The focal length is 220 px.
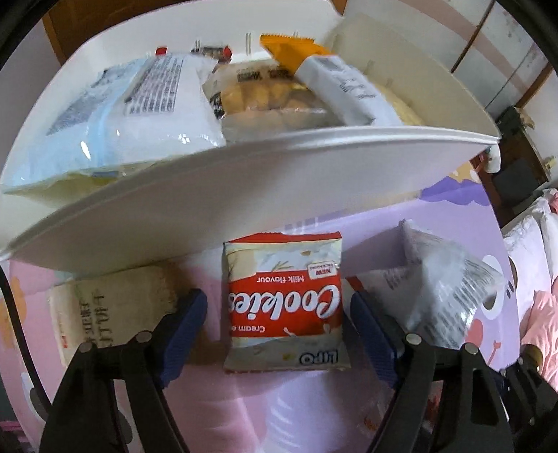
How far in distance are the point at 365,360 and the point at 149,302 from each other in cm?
12.6

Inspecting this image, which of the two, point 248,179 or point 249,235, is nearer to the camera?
point 248,179

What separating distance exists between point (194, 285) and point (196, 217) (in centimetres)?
5.5

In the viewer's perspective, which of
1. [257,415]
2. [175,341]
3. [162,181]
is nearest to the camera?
[162,181]

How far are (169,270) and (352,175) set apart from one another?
106 mm

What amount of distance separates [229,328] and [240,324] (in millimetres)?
15

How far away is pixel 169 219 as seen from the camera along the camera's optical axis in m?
0.068

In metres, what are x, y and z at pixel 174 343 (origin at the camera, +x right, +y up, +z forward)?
(-0.039, -0.044, 0.069)

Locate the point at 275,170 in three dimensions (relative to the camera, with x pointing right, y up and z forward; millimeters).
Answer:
(-1, 16, 63)

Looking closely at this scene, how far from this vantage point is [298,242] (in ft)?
0.379

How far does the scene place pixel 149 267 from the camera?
0.343 feet

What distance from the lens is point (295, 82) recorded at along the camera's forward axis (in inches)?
4.86

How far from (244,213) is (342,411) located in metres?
0.127

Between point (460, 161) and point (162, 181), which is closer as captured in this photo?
point (162, 181)

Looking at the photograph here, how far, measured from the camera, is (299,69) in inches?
4.50

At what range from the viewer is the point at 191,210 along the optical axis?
0.069 meters

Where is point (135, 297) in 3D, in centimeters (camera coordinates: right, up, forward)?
(-7.6, -3.7, 9.5)

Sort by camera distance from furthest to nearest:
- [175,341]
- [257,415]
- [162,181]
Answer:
[257,415] > [175,341] > [162,181]

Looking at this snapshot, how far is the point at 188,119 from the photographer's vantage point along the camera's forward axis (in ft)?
0.279

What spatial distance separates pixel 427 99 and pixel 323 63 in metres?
0.103

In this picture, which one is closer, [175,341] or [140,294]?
[175,341]

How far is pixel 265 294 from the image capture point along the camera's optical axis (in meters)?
0.103

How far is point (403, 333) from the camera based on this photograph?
70 millimetres
